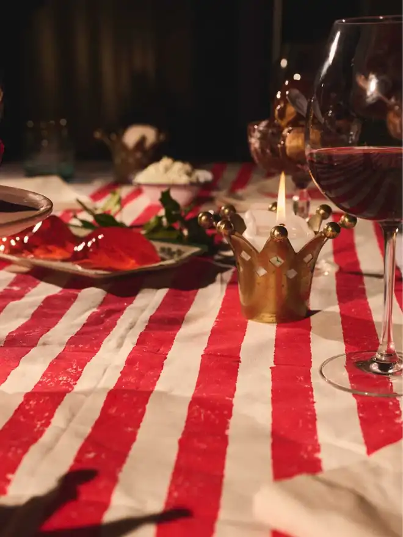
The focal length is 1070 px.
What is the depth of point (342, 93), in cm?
79.8
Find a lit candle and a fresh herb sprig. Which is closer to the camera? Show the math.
Lit candle: pixel (272, 219), depth ≈ 93.0 cm
Fresh herb sprig: pixel (154, 227), depth ≈ 111.4 cm
Comparison: 93.0 < 111.4
Closer: lit candle
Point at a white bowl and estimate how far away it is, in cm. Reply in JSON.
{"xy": [176, 188], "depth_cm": 131.6}
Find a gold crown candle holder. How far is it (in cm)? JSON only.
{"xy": [274, 264], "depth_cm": 89.6}
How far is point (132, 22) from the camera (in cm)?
213.0
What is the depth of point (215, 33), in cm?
216.7
